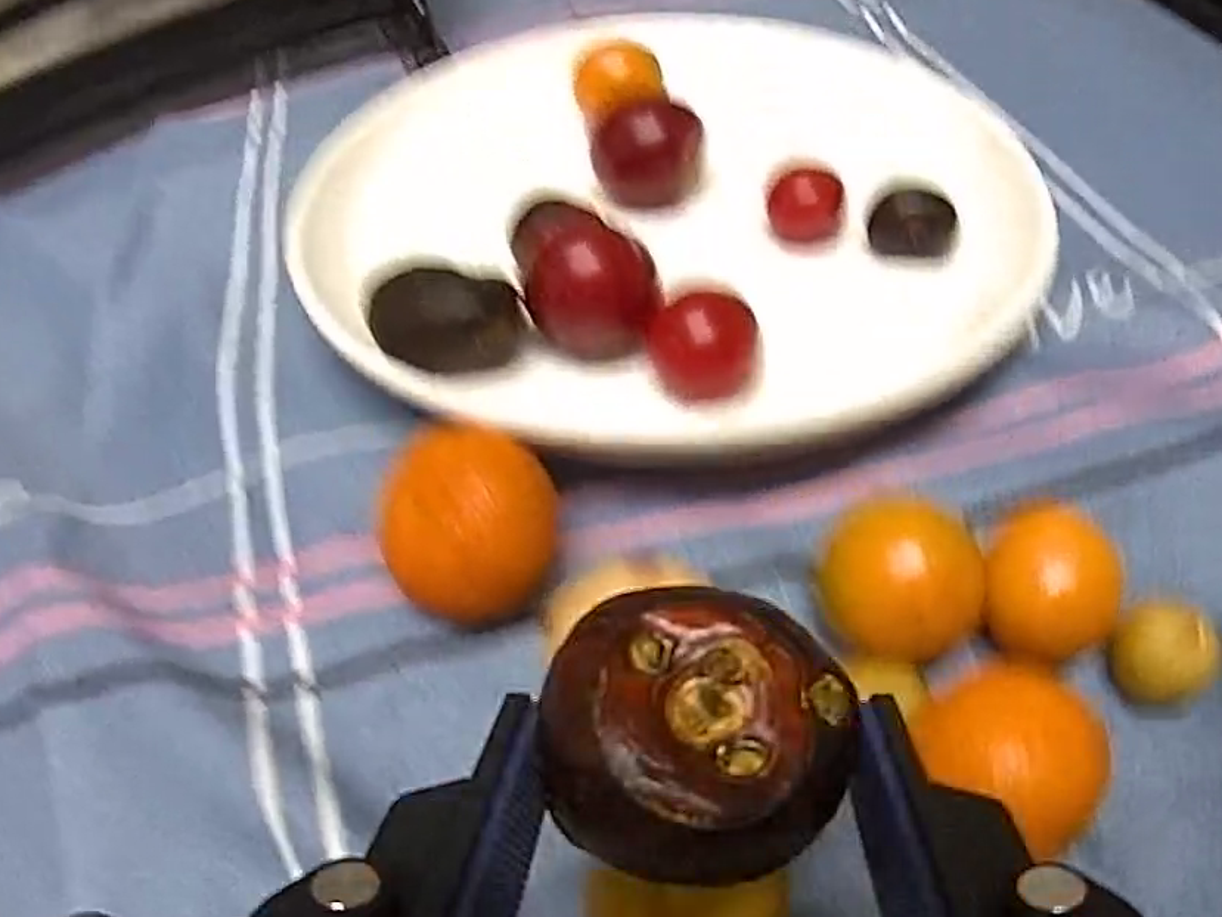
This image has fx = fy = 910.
Does the right side of the frame lie nearer to the white plate located at <929, 372> than the left side does?
Answer: Yes
With the least rotation, the arm should get the white plate located at <929, 372> off the edge of the image. Should the camera yaw right or left?
Answer: Left
